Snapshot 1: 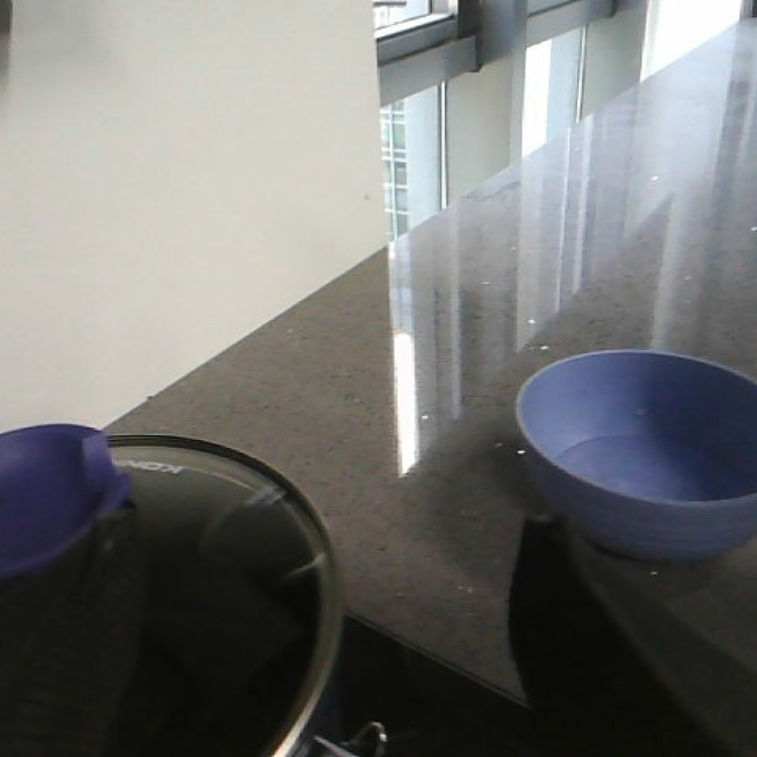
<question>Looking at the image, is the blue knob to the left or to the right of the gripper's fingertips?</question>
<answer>Left.</answer>
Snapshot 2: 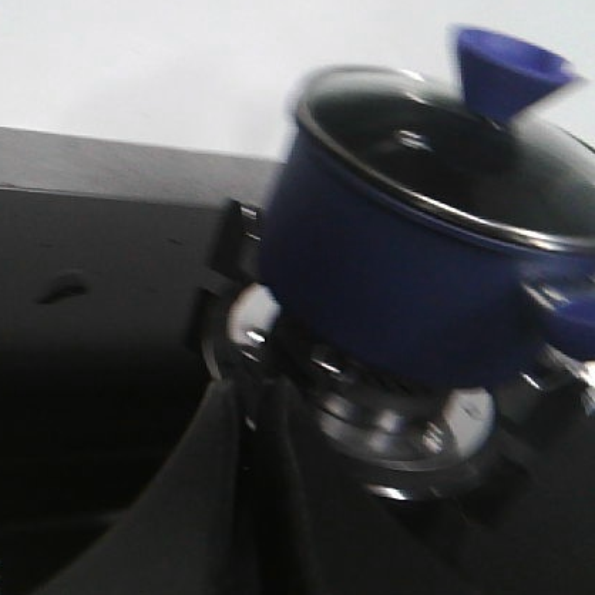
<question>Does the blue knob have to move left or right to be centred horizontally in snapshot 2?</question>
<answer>Left.</answer>
